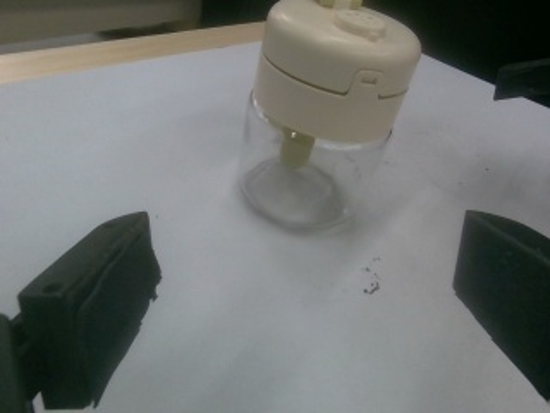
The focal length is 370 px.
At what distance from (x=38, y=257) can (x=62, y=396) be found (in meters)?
0.150

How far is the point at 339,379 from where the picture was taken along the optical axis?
0.562ft

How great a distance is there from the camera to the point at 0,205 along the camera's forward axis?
0.203m

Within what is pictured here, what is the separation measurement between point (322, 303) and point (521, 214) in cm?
20.2

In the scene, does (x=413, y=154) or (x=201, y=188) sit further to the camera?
(x=413, y=154)

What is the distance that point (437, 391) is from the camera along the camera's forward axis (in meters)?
0.176

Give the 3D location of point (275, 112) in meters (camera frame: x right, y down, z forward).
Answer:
(0.000, -0.047, 0.186)

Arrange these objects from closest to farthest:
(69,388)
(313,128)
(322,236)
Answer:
(69,388)
(313,128)
(322,236)

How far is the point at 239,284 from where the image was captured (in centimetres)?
19.8

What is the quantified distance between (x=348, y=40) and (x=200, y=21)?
1.717 m

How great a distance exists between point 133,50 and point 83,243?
413mm

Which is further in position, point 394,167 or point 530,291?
point 394,167

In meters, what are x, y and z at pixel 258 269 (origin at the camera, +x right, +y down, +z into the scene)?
(-0.009, 0.035, 0.208)

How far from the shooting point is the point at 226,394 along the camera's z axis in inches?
6.16

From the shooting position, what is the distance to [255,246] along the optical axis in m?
0.219

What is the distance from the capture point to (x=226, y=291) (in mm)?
193

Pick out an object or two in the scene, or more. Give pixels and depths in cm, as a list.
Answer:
- cream stem (294, 150): 19.4 cm

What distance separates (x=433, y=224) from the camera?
267 millimetres
